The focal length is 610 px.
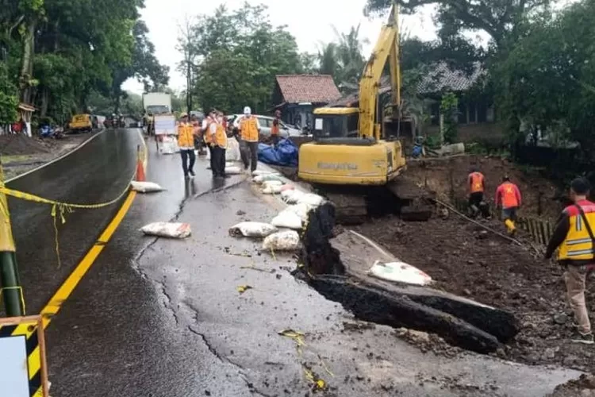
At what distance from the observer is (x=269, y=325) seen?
18.2 feet

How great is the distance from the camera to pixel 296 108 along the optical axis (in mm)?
43281

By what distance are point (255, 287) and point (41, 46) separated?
133ft

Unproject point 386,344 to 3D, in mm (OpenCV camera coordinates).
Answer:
(743, 1219, 5121)

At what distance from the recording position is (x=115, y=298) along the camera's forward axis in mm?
6301

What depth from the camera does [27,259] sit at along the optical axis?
796cm

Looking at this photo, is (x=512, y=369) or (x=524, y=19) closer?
(x=512, y=369)

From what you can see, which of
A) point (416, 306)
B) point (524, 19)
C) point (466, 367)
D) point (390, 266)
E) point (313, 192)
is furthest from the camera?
point (524, 19)

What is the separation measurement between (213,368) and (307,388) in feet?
2.58

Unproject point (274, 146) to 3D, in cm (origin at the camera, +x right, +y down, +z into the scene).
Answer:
(-80, -185, 2184)

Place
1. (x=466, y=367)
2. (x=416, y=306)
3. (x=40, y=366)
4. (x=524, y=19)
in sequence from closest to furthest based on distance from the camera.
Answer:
1. (x=40, y=366)
2. (x=466, y=367)
3. (x=416, y=306)
4. (x=524, y=19)

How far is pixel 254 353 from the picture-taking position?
4.91 metres

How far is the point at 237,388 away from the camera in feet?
14.1

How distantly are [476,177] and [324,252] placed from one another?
1012cm

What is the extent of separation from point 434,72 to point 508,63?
9407mm

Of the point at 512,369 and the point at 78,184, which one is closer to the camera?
the point at 512,369

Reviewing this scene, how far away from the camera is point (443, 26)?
30469 mm

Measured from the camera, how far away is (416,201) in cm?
1642

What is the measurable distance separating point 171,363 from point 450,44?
29.0 meters

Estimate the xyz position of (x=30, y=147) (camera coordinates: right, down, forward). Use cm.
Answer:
(-1183, -227, 2725)

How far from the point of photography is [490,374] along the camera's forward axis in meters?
4.59

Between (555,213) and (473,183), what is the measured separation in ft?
24.6

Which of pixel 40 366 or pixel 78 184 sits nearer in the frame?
pixel 40 366
